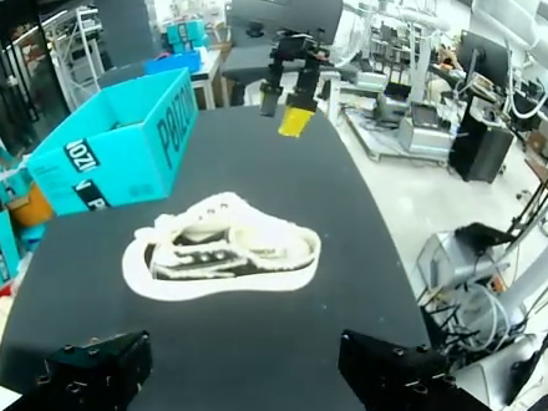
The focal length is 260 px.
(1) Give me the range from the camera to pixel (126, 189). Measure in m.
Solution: Depth: 0.429 meters.
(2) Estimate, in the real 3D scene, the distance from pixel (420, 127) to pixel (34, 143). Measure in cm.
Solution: My estimate is 355.4 centimeters.
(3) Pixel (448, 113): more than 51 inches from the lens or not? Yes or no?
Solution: yes
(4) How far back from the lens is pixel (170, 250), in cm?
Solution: Estimated at 30.2 centimeters.
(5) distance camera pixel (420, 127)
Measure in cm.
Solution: It's about 172.3 centimeters away.
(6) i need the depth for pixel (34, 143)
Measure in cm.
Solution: 184.4 centimeters, roughly.
